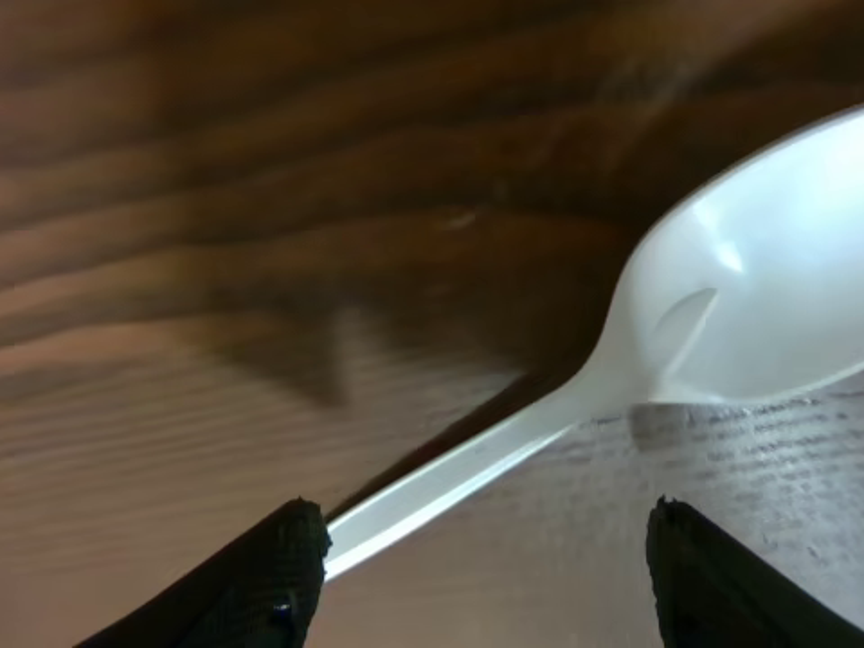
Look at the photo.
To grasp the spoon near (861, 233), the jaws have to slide right.
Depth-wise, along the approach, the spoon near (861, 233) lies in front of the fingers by 0.5 cm.
